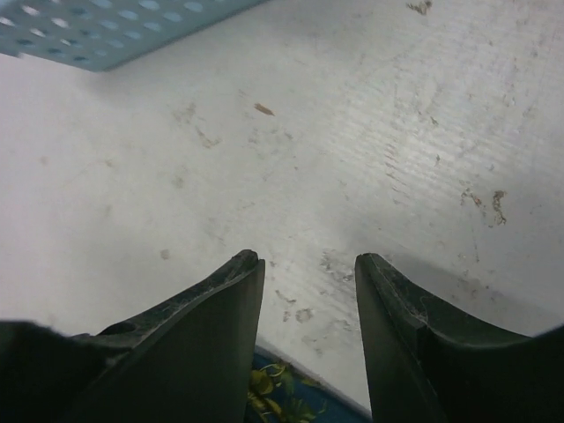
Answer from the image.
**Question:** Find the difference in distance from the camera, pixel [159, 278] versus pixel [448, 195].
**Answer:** Measured from the camera, pixel [159, 278] sits behind pixel [448, 195] by 0.084 metres.

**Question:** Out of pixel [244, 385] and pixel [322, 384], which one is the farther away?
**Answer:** From the camera's viewpoint, the farther of pixel [244, 385] and pixel [322, 384] is pixel [322, 384].

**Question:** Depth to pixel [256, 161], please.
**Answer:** The camera's distance to pixel [256, 161] comes out to 0.214 metres.

